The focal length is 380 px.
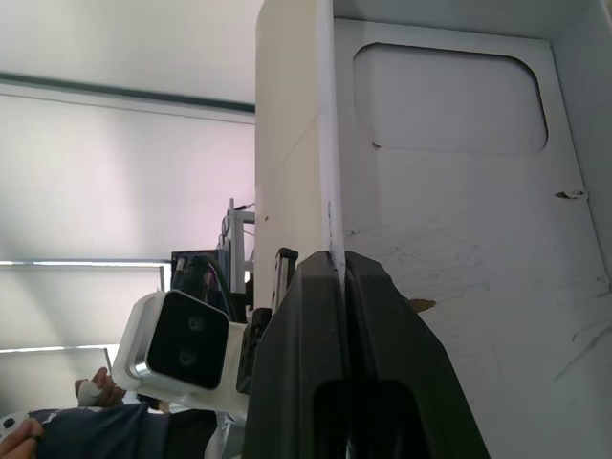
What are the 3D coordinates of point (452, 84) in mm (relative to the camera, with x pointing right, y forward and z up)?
(69, 171, 66)

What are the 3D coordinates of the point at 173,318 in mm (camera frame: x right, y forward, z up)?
(-61, 181, -43)

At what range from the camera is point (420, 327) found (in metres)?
0.067

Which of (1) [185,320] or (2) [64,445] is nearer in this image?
(1) [185,320]

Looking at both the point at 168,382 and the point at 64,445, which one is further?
the point at 64,445

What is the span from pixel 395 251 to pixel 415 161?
41mm

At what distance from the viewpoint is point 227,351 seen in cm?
19.7

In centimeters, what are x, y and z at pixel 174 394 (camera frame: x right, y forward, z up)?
(-5.8, 17.3, -7.6)

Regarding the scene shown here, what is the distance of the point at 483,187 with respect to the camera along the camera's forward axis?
0.157m

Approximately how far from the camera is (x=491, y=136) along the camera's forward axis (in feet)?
0.546

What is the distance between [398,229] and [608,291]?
3.67 inches

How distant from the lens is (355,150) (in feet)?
0.491

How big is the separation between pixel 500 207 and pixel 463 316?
0.168 ft

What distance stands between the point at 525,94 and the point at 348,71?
0.291 ft

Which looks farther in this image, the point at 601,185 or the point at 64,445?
the point at 64,445

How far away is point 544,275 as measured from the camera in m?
0.150

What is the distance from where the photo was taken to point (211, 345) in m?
0.191

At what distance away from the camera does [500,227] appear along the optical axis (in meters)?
0.153

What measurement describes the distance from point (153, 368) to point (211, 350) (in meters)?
0.034

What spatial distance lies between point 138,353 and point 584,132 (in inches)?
8.80

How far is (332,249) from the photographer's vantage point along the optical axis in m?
0.086
